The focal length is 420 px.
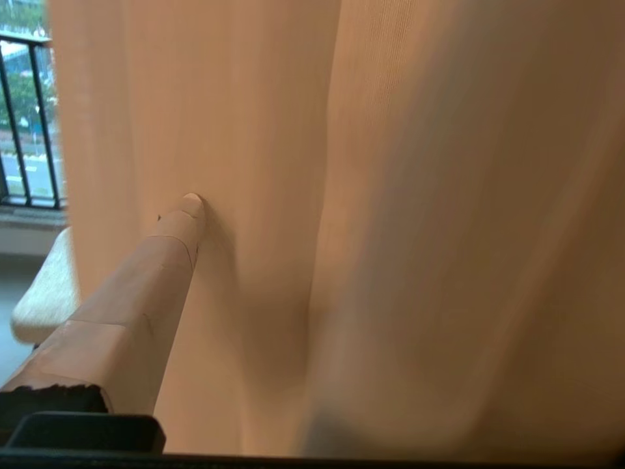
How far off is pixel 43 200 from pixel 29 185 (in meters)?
0.09

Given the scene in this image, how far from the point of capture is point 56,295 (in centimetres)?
142.0

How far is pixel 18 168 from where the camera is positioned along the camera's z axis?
1922mm

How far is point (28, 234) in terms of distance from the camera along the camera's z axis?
1.95 m

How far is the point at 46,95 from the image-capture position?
5.808ft

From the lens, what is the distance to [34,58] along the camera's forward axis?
168.4cm

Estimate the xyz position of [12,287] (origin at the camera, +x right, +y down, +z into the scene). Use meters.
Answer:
(-1.348, 0.239, 1.917)

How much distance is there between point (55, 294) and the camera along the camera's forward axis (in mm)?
1420

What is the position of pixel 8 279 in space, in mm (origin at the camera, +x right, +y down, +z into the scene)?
(-1394, 205, 1953)

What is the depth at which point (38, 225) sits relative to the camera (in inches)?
75.60

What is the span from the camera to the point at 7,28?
1622 mm
